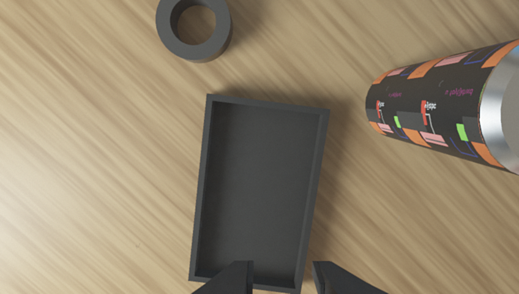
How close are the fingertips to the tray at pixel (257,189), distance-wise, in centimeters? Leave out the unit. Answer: 11.8
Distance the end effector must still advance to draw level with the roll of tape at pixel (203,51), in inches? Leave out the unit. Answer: 4.1
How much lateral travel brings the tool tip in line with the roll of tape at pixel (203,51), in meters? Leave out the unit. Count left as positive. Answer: 0.049
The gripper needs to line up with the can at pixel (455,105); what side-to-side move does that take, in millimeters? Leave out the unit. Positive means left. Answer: -69
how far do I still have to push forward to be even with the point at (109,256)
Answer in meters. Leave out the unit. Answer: 0.121
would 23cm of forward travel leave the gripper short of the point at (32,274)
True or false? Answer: False.
